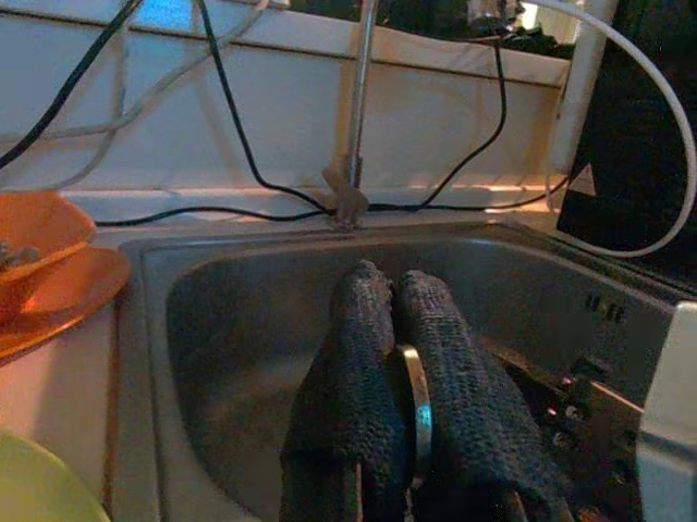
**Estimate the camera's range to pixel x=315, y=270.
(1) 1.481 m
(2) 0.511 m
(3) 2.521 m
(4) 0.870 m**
2

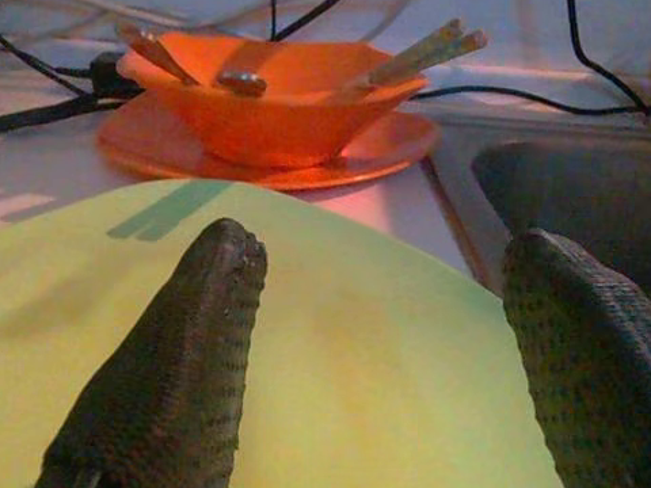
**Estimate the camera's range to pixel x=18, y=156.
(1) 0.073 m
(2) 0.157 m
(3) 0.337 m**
3

